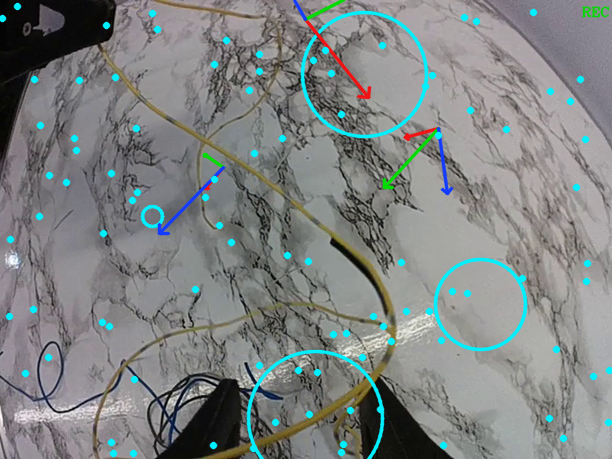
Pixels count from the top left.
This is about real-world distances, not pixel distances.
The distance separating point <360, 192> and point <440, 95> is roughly 14 cm.
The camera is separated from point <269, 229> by 24 cm.
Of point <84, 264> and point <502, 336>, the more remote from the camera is point <84, 264>.
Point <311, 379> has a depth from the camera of 20 cm.
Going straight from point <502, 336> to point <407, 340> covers 7 cm.
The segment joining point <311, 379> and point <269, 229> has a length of 11 cm.
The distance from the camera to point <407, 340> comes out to 21 cm.
